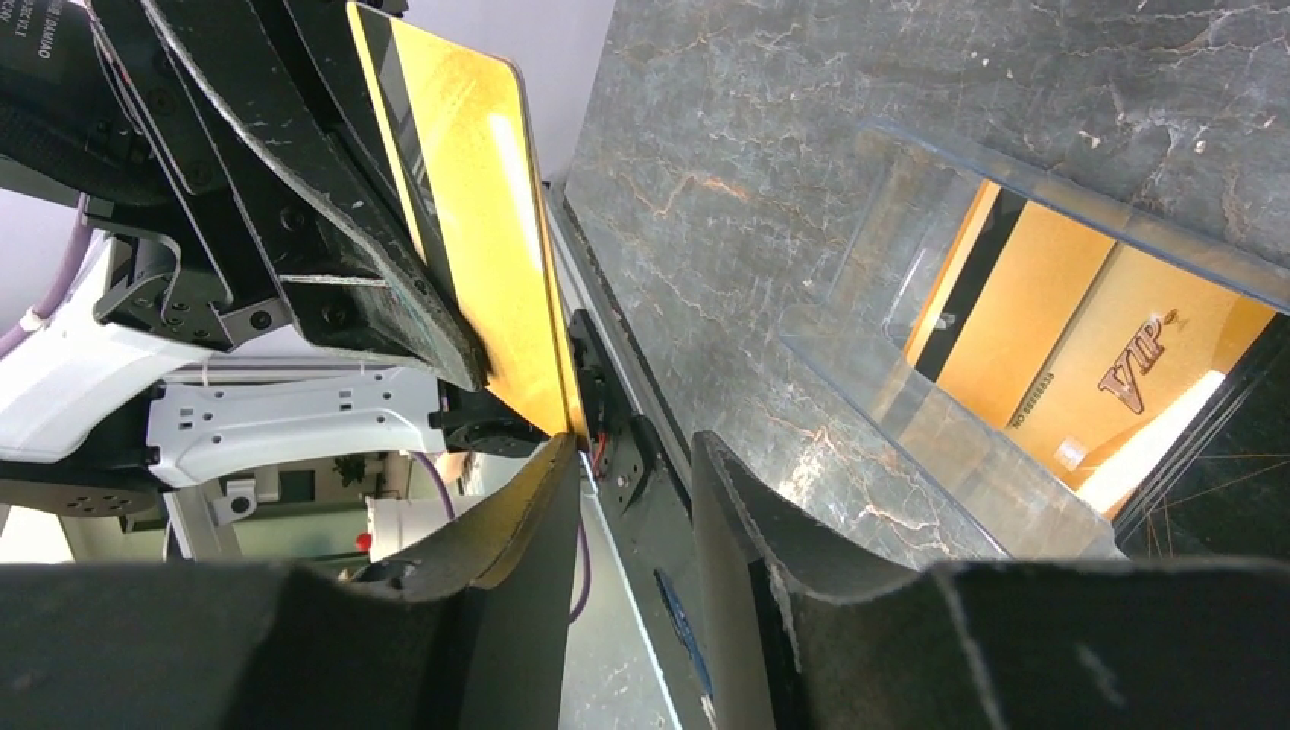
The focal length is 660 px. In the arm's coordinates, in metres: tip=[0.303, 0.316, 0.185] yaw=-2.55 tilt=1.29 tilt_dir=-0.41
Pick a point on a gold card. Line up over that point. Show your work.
Gold card: at (444, 90)
Going straight down, the gripper lands at: (1064, 428)
Gap right in the image ≈ 0.024 m (as if seen from straight overhead; perspective puts the point's pixel left of the landing spot)
Gap up in the image ≈ 0.061 m
Image right, in the arm's axes = (cos(yaw), sin(yaw)) = (cos(-2.55), sin(-2.55)) = (-0.830, -0.558)
Image up, in the arm's axes = (-sin(yaw), cos(yaw)) = (0.558, -0.830)
Move = gap right · image right + gap up · image up = 0.024 · (-0.830, -0.558) + 0.061 · (0.558, -0.830) = (0.014, -0.064) m
Goal = tip + move = (0.303, 0.316) + (0.014, -0.064) = (0.317, 0.252) m
Distance to move = √(0.014² + (-0.064)²) = 0.066 m
Lined up already (within 0.02 m)? 0.066 ≥ 0.02, so no
